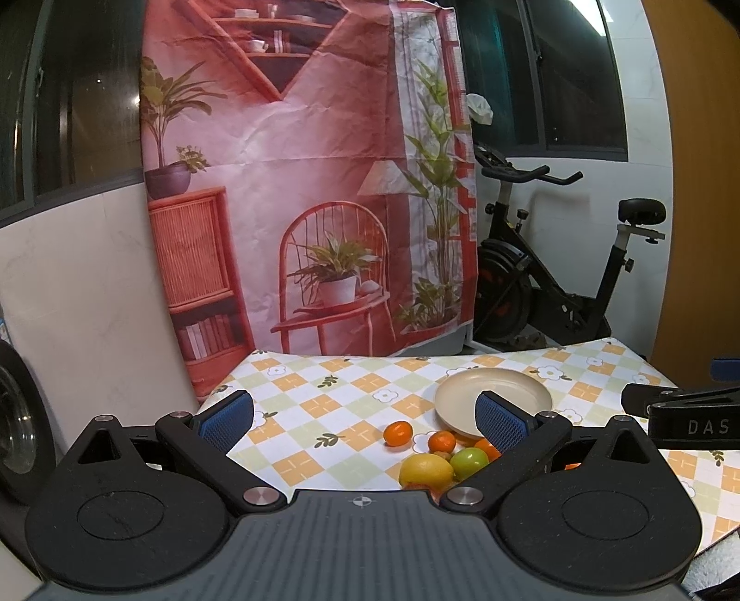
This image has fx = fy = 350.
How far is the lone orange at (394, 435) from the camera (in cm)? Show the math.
Physical size ≈ 4.3 cm
Endpoints: (385, 440), (412, 427)
Size in the image = √((412 − 385)² + (440 − 427)²) = 30 px
Distance = focal length × physical size ÷ size in the image = 350 × 4.3 ÷ 30 = 50.2 cm
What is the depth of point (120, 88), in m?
0.825
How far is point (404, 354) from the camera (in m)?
1.396
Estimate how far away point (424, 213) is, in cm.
127.2
